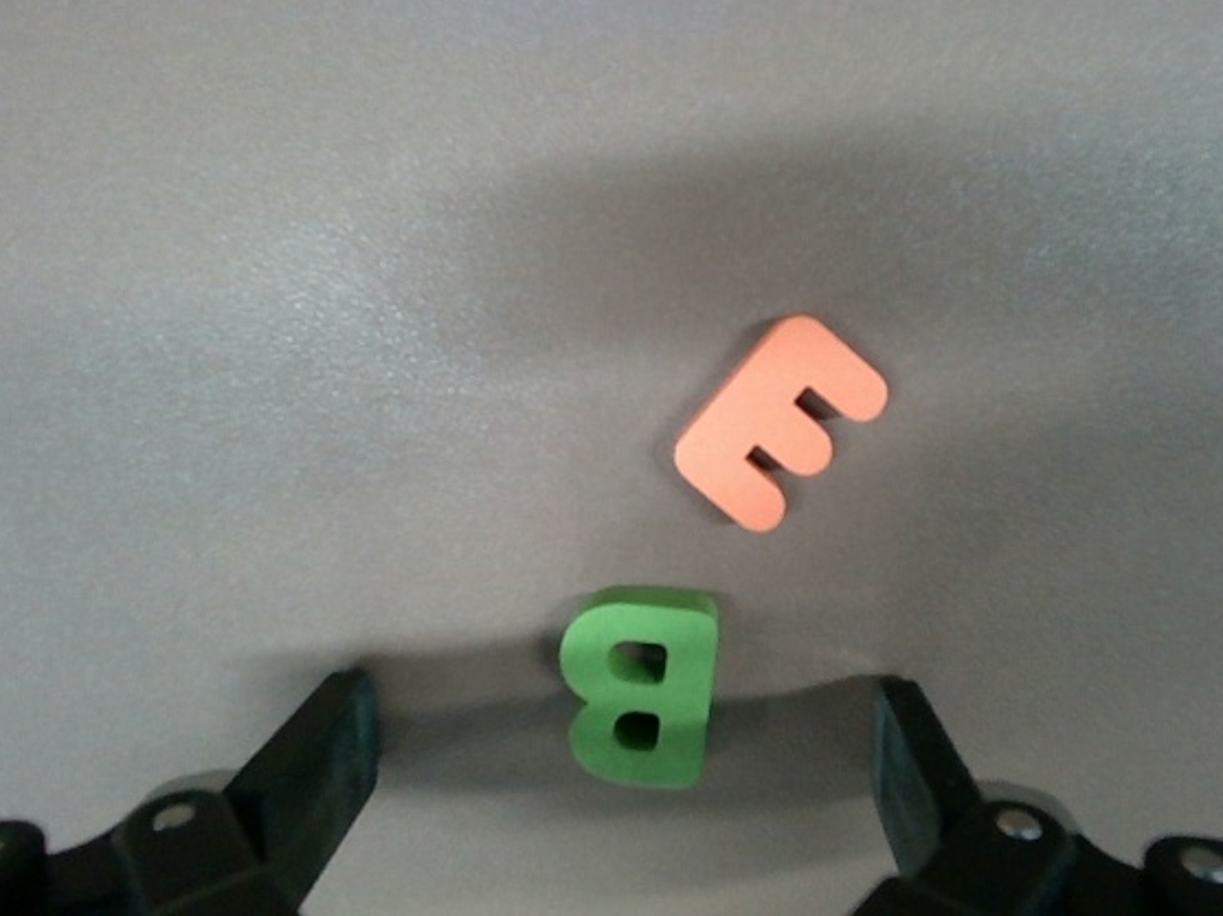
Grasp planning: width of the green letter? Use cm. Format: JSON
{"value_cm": 2.4}

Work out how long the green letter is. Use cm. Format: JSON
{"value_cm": 3.4}

